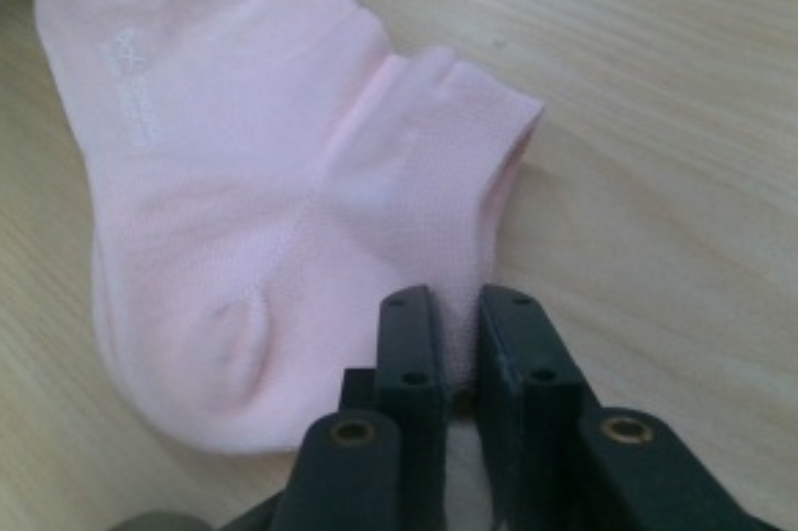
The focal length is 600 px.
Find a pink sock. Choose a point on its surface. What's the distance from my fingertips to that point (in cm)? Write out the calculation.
Where the fingertips would meet: pixel (450, 337), depth ≈ 11.2 cm
Pink sock: pixel (301, 158), depth ≈ 13.2 cm
Ahead = object depth - fingertip depth = 13.2 - 11.2 = 2.0 cm
Right of the fingertips ≈ -3.1 cm
Down from the fingertips ≈ -3.8 cm
Distance = sqrt(ahead^2 + right^2 + down^2) = sqrt(2.0^2 + (-3.1)^2 + (-3.8)^2) = 5.3 cm
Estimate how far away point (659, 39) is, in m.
0.154
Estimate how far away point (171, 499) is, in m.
0.107
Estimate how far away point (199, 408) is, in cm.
9.8
